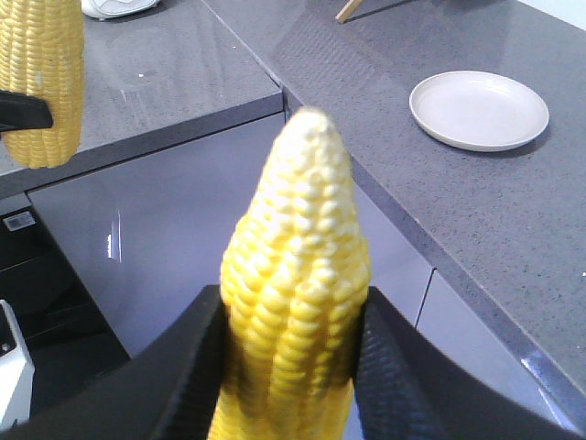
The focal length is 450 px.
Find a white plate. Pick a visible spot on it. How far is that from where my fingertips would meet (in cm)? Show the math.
Where the fingertips would meet: pixel (292, 318), depth ≈ 12.0 cm
White plate: pixel (477, 110), depth ≈ 73.7 cm
Ahead = object depth − fingertip depth = 73.7 − 12.0 = 61.7 cm
Right of the fingertips ≈ 29.9 cm
Down from the fingertips ≈ -18.4 cm
Distance = √(ahead² + right² + down²) = √(61.7² + 29.9² + (-18.4)²) = 71.0 cm
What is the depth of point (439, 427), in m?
0.061
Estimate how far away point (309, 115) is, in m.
0.095
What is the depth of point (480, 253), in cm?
54.3
